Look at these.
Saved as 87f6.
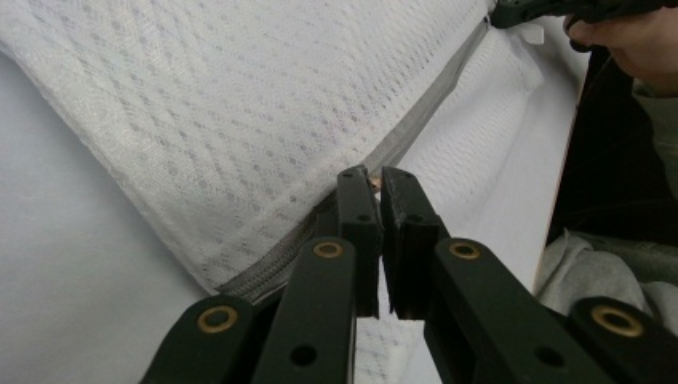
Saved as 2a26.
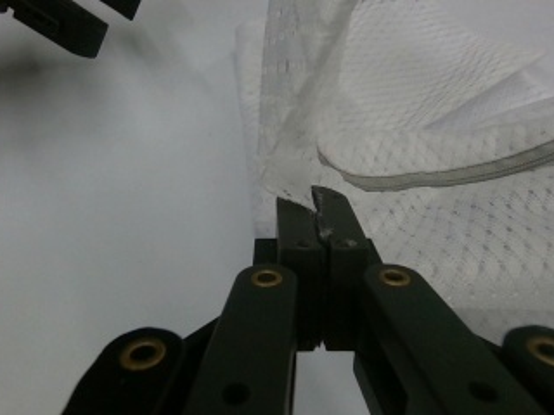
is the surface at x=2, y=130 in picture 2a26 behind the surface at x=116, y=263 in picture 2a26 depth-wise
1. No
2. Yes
2
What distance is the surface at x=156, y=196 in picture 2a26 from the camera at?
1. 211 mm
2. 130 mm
1
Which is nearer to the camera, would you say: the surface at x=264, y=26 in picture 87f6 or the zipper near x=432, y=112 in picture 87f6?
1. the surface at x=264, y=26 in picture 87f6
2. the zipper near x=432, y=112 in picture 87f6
1
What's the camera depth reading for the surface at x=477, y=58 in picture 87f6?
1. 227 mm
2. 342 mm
1
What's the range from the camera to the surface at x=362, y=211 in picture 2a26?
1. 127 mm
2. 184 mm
2
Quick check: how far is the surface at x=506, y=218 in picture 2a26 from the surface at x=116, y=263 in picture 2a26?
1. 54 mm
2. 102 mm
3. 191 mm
3
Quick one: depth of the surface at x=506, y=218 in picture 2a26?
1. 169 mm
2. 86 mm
1
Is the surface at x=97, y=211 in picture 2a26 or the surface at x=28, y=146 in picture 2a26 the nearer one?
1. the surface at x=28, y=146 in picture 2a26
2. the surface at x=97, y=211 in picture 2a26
2
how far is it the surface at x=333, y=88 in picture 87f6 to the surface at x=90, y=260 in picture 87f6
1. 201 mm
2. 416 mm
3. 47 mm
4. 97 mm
4
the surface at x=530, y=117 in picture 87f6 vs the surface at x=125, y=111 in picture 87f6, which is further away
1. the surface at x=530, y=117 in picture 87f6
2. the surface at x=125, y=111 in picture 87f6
1
